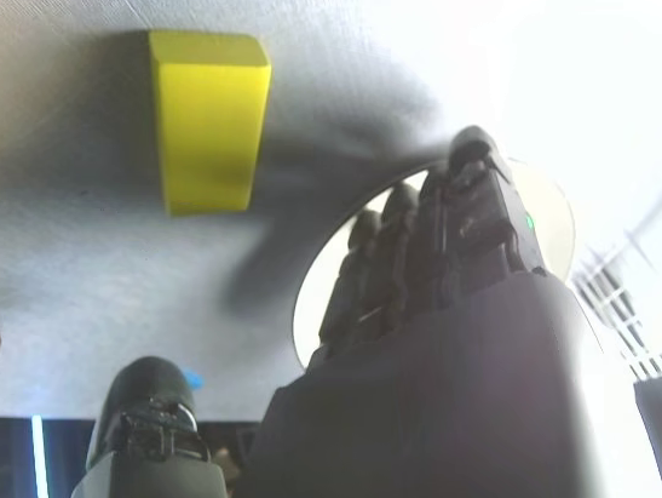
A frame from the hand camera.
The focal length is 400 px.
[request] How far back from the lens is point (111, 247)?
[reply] 169 mm
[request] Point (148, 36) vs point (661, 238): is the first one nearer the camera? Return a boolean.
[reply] True
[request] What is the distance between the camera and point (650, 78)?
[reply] 212 mm
